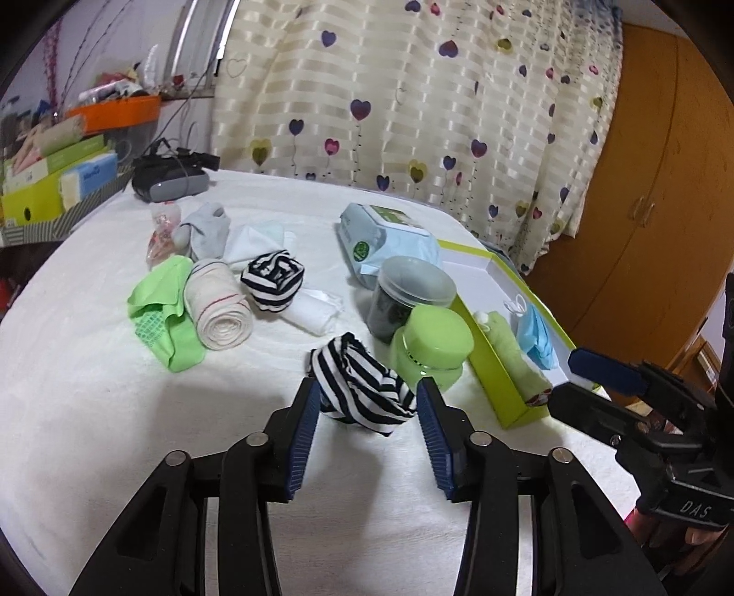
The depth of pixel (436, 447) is 8.2cm.
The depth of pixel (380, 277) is 23.2cm.
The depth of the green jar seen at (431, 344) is 17.7cm.
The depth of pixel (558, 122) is 68.3cm.
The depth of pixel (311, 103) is 57.1cm.
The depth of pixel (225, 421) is 15.5cm.
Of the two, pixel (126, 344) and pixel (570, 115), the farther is pixel (570, 115).
